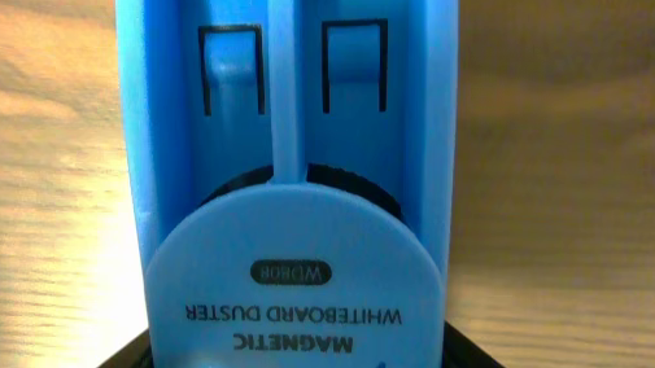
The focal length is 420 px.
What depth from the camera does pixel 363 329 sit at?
73 millimetres

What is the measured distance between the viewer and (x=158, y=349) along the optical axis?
0.242ft

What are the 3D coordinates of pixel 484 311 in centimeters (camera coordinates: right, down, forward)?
(4.3, 3.5, 11.8)

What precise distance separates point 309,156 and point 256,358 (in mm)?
39

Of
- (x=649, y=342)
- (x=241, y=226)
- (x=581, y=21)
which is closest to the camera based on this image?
(x=241, y=226)

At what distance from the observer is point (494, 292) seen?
0.116 m

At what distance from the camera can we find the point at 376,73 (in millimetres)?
79

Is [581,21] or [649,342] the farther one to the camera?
[649,342]

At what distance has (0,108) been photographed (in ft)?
0.346

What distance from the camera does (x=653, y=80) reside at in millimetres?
101

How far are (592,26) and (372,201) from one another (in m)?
0.067

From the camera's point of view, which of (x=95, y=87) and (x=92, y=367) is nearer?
(x=95, y=87)

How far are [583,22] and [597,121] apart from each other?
0.023 m

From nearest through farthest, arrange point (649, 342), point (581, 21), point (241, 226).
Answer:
point (241, 226) < point (581, 21) < point (649, 342)

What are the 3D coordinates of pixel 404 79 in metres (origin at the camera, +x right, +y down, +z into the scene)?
(0.014, -0.019, 0.079)

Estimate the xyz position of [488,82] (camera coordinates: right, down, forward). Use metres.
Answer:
(0.038, -0.024, 0.102)

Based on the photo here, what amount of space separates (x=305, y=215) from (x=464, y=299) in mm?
68

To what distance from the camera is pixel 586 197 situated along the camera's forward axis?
0.109 m

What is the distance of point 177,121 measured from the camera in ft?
0.253

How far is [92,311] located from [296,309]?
3.26 inches

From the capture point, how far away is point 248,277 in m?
0.071

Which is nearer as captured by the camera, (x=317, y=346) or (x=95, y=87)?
(x=317, y=346)
